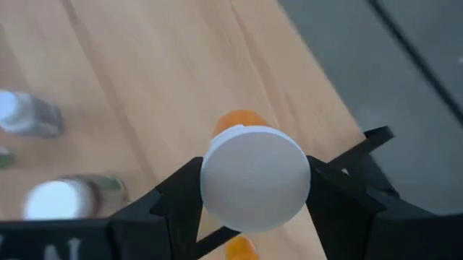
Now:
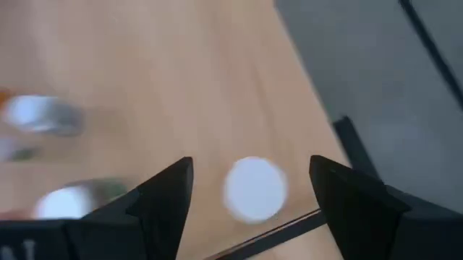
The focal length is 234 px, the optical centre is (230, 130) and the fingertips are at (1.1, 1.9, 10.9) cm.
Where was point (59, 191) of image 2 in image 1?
[49, 185]
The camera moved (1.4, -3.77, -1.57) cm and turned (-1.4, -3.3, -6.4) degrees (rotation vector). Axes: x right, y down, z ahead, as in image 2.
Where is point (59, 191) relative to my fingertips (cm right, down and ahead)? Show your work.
In image 1: (49, 185)
Lens distortion: small
Without the rotation = (49, 185) rotated by (1.4, 3.3, 6.4) degrees = (66, 158)
Disparity in y = 158 - 191 = -33 px
Pixels from centre = 158 - 130 = 28 px
Depth = (focal length * move down - pixels from centre * move ahead) / disparity = (234 * (-3.77) - 28 * (-1.57)) / (-33) = (-882.18 - (-43.96)) / (-33) = -838.22 / (-33) = 25.4 cm
Right of the camera = (x - centre x) * depth / focal length = (59 - 230) * 25.4 / 234 = -18.6 cm
Down from the camera = (y - centre y) * depth / focal length = (191 - 130) * 25.4 / 234 = 6.6 cm
Offset = (right, down, depth) - fingertips = (-18.6, 6.6, 25.4) - (1.1, 1.9, 10.9) = (-19.7, 4.7, 14.5) cm
Would the fingertips close on that exact spot? no
